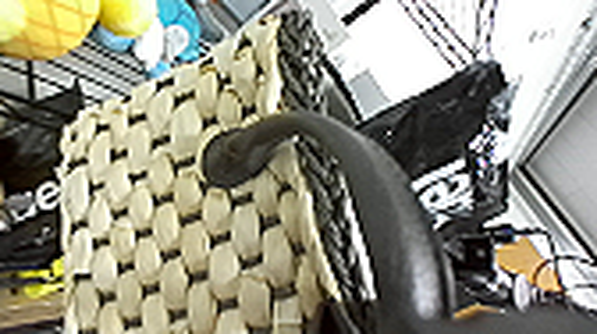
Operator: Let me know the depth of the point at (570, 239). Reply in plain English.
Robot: Approximately 9.8ft.
